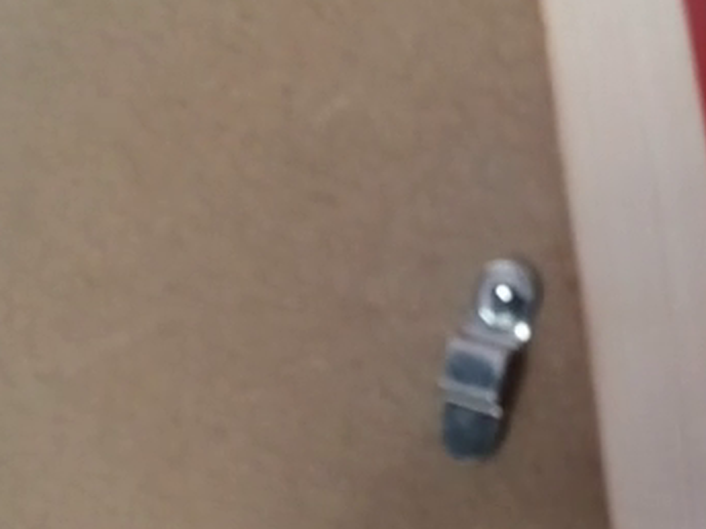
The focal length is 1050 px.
Give an estimate of the overall length of the metal clip. I need it in centimetres.
2.3

